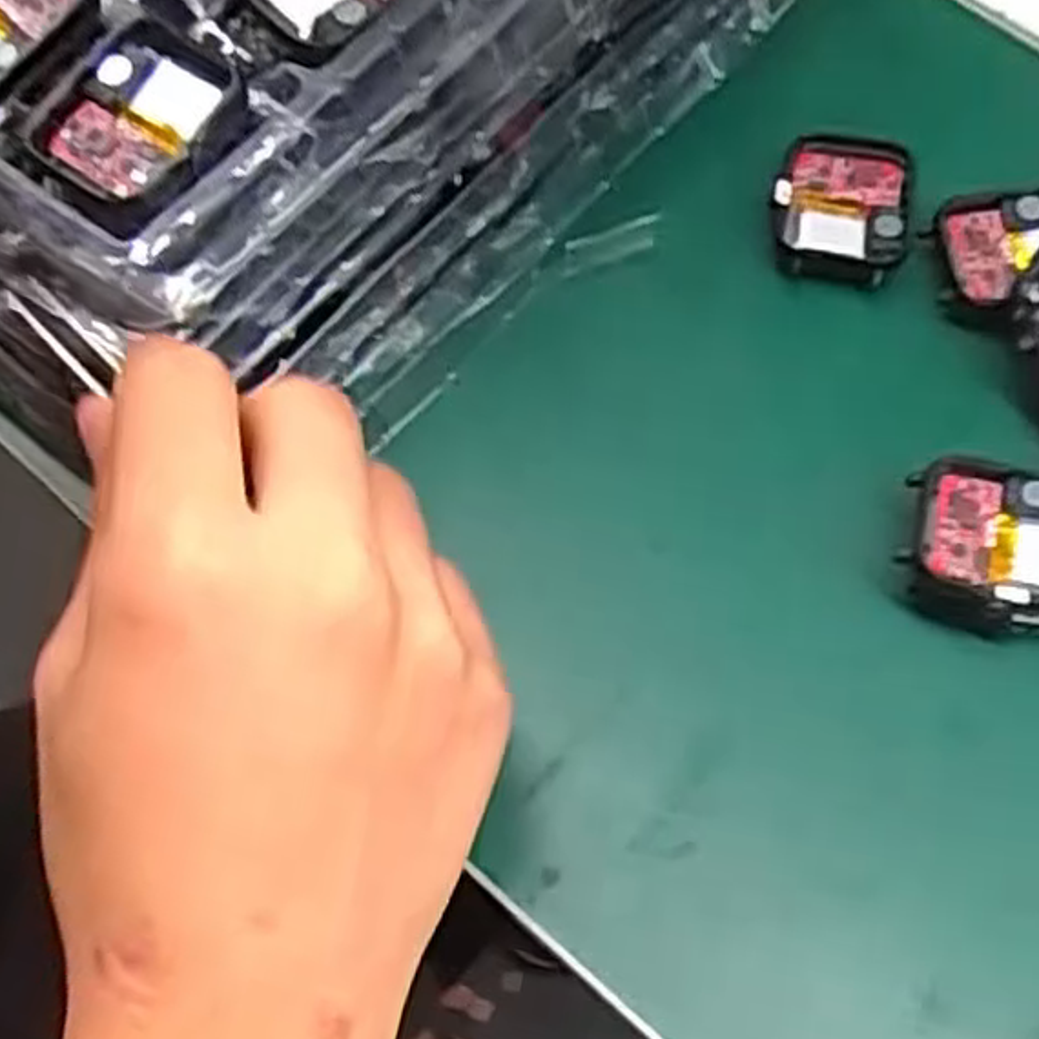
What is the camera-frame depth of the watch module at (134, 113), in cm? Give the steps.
Edge pixels: (193, 47), (75, 188)
Physical size parallel to the image plane ≈ 4.0 cm
Size in the image = √((193 - 75)² + (188 - 47)²) = 184 px
Focal length ≈ 1210 px
Depth = focal length · physical size / size in the image = 1210 · 4.0 / 184 = 26.3 cm
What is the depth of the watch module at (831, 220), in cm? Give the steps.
Edge pixels: (840, 135), (840, 280)
Physical size parallel to the image plane ≈ 4.1 cm
Size in the image = 280 - 135 = 145 px
Depth = focal length · physical size / size in the image = 1210 · 4.1 / 145 = 34.2 cm
